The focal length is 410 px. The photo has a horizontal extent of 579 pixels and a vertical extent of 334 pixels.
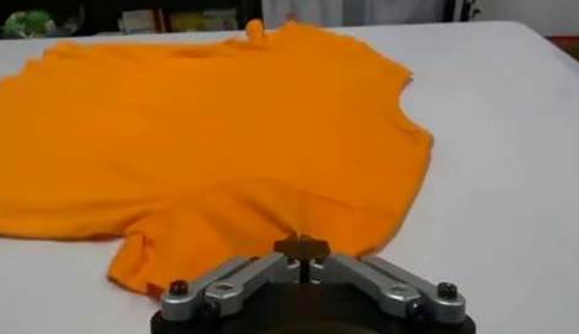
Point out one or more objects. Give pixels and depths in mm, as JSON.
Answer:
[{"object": "shirt", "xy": [187, 129], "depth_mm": 414}]

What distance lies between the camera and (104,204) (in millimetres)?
321

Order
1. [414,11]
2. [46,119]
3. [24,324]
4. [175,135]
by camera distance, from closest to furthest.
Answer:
1. [24,324]
2. [175,135]
3. [46,119]
4. [414,11]

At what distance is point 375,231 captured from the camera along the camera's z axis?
0.916 ft

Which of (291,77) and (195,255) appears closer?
(195,255)

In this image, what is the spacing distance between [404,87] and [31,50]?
61.9 centimetres

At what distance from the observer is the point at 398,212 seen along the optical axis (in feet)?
0.978

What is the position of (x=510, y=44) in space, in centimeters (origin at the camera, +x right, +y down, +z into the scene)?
(30.6, -17.0, 56.7)

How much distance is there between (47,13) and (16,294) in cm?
193.9

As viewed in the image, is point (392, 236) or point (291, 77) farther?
point (291, 77)

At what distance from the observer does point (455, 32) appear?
2.040ft

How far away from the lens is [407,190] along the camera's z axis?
1.045 ft

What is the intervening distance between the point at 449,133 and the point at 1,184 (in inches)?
15.99

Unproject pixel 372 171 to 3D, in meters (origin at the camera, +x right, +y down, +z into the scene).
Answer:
(0.068, 0.004, 0.340)

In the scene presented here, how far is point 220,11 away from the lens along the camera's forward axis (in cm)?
174.6

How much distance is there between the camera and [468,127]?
1.294 feet

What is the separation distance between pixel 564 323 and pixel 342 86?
1.052ft

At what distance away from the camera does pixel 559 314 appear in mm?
229
